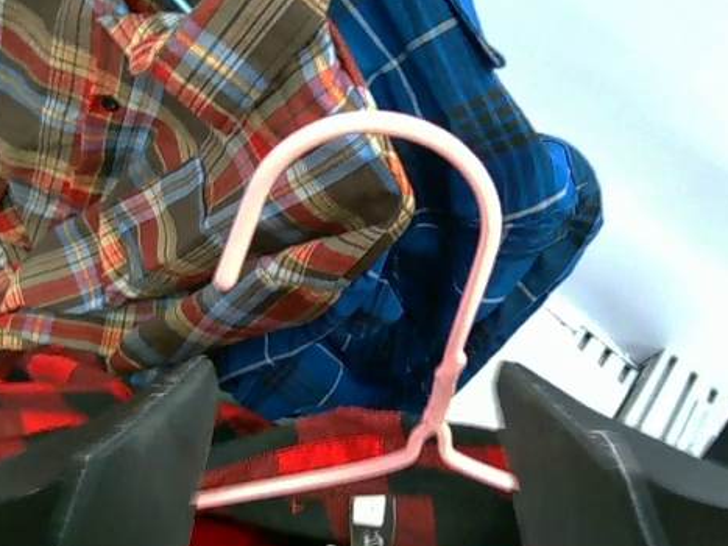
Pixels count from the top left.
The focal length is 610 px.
Operator: Would you say the surface at (555, 88) or the surface at (328, 506) is farther from the camera?
[A] the surface at (328, 506) [B] the surface at (555, 88)
Robot: B
Operator: Please compare the surface at (329, 31) and the surface at (58, 72) and say which is nearer to the camera.
[A] the surface at (329, 31) [B] the surface at (58, 72)
Robot: A
Operator: Depth estimate for the surface at (155, 242), please.
[A] 0.47 m [B] 0.25 m
Robot: A
